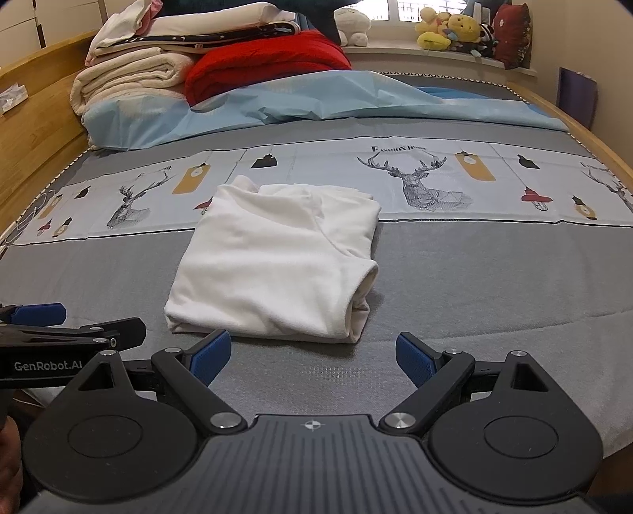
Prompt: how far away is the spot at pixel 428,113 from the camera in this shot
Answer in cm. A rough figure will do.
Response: 73 centimetres

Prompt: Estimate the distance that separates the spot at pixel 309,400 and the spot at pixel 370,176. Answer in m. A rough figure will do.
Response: 0.42 metres

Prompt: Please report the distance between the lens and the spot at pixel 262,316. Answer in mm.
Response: 294 millimetres

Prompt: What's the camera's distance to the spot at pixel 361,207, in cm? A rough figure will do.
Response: 40 centimetres

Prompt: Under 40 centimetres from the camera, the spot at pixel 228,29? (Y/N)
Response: N

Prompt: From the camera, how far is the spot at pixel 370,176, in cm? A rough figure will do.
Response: 53 centimetres

